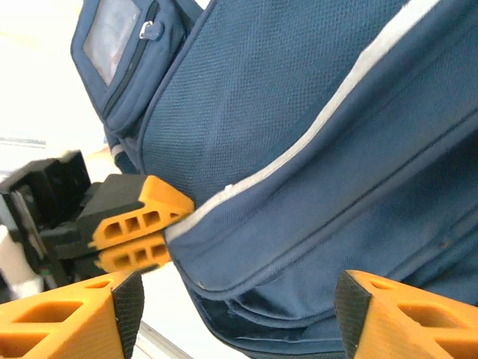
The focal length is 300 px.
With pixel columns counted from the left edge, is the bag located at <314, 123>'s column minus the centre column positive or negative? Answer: positive
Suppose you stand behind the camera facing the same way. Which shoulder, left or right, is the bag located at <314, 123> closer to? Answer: right
